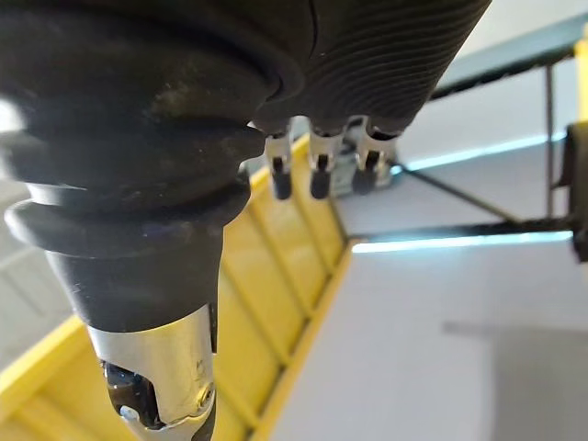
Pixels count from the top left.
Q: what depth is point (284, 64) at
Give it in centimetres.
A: about 6.0 cm
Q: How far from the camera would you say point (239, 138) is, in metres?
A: about 0.064 m
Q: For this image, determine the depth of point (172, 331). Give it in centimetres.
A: about 7.3 cm
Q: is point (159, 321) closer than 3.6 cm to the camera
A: no
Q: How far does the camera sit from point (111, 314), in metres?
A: about 0.066 m
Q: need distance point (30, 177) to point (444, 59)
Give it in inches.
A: about 3.8 in
